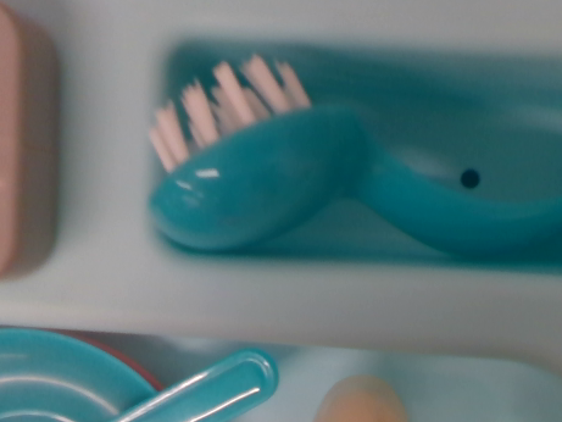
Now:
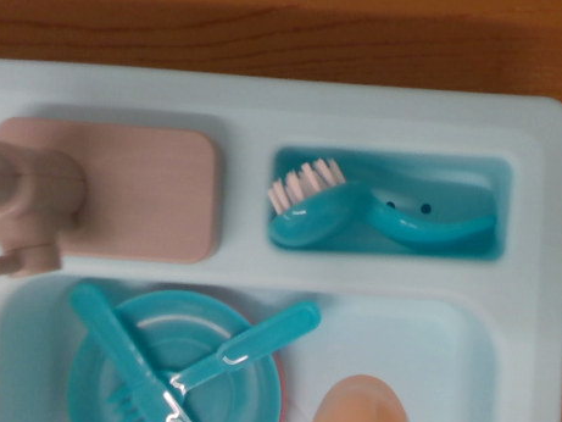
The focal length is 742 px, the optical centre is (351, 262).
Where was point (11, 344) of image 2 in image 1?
out of view
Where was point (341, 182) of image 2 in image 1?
[302, 106]
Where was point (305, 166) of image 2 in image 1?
[223, 72]
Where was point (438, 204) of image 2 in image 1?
[493, 170]
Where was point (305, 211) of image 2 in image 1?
[221, 169]
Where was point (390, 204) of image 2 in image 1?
[403, 165]
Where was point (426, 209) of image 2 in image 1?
[470, 179]
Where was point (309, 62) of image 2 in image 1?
out of view
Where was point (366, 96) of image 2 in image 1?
out of view
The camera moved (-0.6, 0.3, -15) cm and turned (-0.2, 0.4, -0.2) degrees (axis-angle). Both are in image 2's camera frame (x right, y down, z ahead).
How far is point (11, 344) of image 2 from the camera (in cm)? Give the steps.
In image 1: out of view, so can't triangulate
Depth by eye ≈ 31.2 cm
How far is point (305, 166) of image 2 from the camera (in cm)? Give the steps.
In image 1: (223, 72)
Lens distortion: small
Corrected for the turn = (223, 72) rotated by (0.2, -0.4, 0.2) degrees = (218, 69)
Parallax in y = 69 - 166 = -97 px
Pixels from centre = 69 - 262 = -193 px
Depth = (focal length * move down - pixels from centre * move ahead) / parallax = (742 * 0.3 - (-193) * (-15)) / (-97) = (222.6 - 2895) / (-97) = -2672.4 / (-97) = 27.6 cm
